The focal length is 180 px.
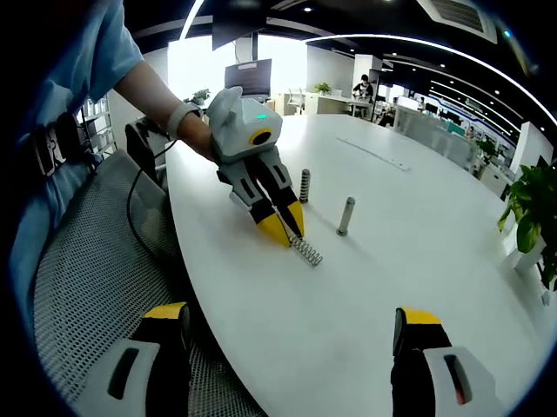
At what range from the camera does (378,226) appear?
274mm

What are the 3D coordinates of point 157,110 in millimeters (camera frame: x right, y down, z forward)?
(-202, -174, 196)

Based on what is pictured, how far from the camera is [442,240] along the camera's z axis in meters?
0.249

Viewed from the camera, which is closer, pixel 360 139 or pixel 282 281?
pixel 282 281

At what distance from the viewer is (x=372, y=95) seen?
286.5 centimetres

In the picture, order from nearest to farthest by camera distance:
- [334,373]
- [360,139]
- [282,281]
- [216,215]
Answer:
[334,373], [282,281], [216,215], [360,139]

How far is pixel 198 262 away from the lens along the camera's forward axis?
214mm

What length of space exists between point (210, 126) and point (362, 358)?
28.5 centimetres

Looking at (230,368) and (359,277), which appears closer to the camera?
(230,368)

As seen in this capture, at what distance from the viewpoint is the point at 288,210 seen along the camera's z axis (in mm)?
237

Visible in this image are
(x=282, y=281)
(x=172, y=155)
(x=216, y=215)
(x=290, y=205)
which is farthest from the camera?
(x=172, y=155)

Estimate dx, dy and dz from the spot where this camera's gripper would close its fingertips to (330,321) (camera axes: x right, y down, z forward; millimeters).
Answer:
(40, 41, 40)

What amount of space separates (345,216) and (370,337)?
15.5cm

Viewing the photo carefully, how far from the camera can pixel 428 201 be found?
13.26 inches

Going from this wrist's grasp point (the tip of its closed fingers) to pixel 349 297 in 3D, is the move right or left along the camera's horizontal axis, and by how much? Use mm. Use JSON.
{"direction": "right", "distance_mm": 66}

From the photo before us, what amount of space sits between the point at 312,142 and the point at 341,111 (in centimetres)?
369.6

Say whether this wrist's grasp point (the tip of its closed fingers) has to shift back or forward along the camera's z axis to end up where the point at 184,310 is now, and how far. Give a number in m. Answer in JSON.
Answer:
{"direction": "back", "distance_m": 0.035}

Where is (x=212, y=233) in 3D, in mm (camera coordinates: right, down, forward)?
(-108, 17, 254)

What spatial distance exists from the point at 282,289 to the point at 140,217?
251mm

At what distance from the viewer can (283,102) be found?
365.0 cm

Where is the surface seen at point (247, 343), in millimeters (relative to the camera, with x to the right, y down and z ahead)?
(-38, 118, 146)

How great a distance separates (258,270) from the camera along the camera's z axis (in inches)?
8.32

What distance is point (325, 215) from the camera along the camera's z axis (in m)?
0.290

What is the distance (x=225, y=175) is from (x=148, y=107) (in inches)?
7.91

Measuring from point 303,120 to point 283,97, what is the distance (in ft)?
11.867

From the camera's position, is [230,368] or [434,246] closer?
[230,368]

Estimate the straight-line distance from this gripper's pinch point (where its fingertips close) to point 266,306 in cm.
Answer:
6.5
